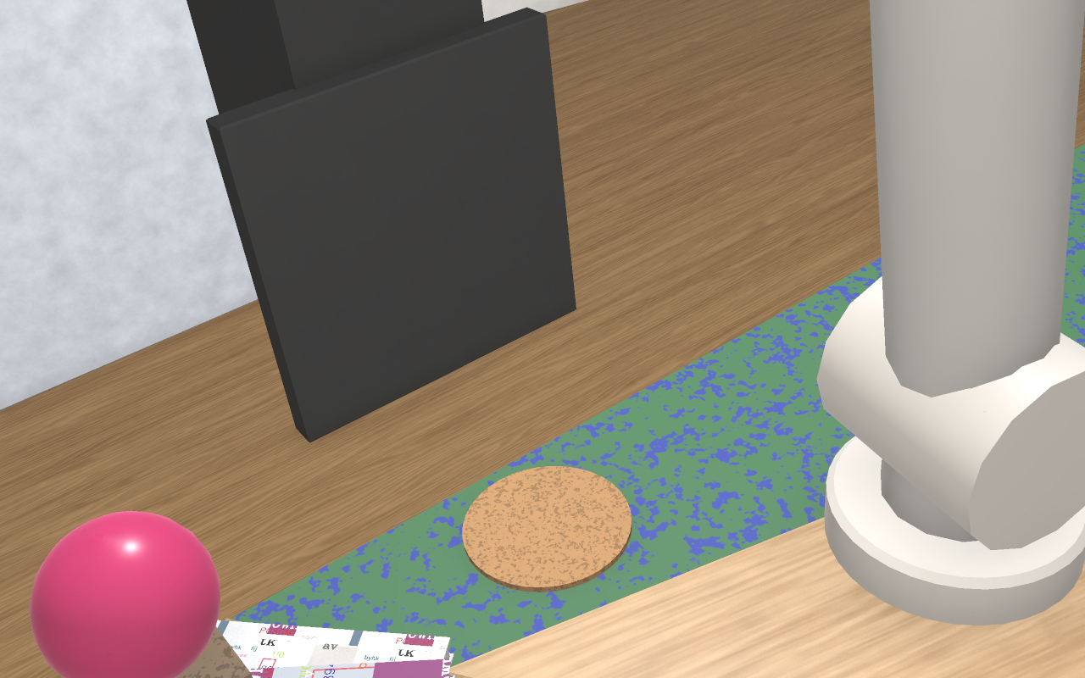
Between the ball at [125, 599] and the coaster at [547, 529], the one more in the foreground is the ball.
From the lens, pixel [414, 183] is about 203.7 cm away.
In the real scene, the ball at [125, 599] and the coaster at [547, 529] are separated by 31.8 cm, point to point.
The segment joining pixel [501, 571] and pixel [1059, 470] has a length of 29.9 cm.
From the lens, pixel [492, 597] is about 64.4 cm away.
